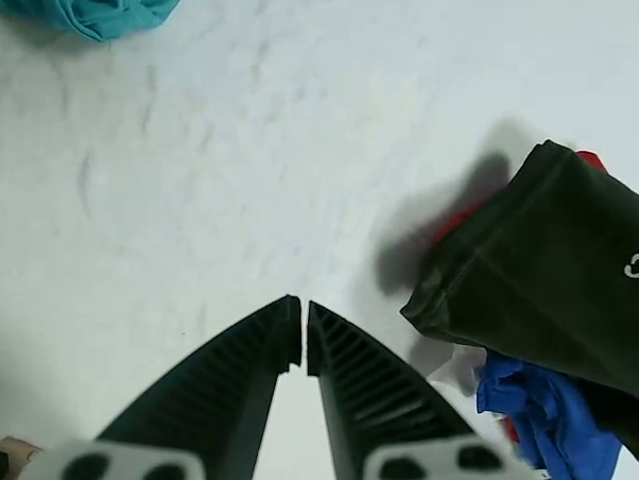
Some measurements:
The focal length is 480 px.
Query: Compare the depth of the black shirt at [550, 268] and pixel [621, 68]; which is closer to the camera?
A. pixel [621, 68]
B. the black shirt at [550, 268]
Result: B
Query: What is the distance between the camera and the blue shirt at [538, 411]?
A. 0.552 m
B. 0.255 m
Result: B
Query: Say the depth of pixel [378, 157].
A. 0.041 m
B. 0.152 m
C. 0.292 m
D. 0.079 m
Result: C
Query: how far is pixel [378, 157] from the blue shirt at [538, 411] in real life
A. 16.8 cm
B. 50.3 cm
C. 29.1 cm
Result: A
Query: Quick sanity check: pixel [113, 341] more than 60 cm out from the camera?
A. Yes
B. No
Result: B
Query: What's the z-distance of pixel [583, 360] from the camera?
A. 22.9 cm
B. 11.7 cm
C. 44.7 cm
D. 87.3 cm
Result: A
